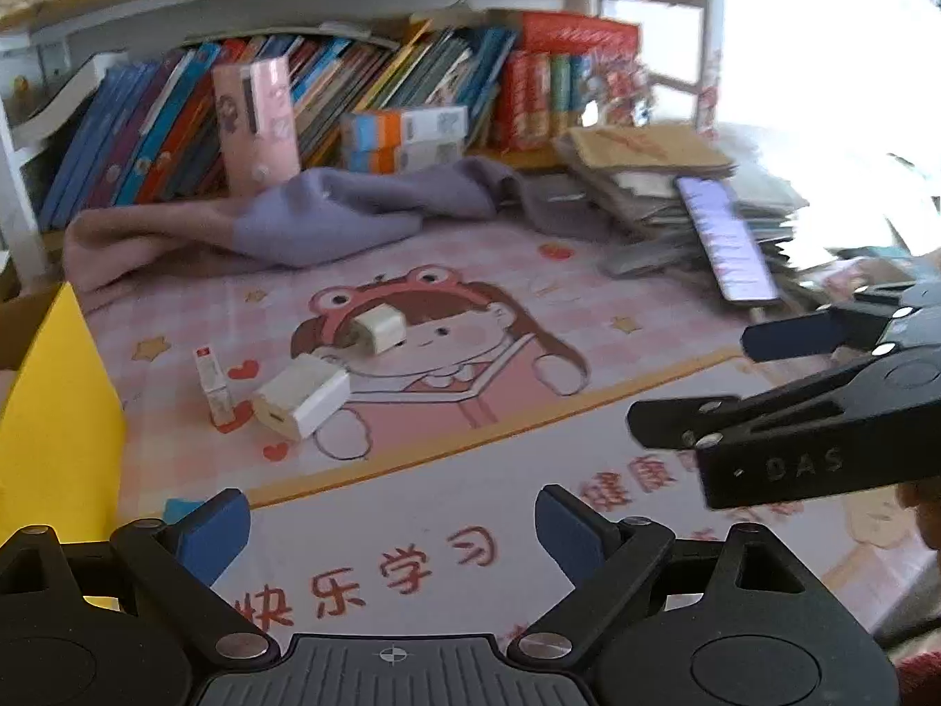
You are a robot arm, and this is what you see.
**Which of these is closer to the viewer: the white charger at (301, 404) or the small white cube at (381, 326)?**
The white charger, I think.

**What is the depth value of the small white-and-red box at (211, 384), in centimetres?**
Somewhere near 31.9 centimeters.

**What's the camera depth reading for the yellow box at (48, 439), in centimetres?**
Close to 20.6 centimeters.

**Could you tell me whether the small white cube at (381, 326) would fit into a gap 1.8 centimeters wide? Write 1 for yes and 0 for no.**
0

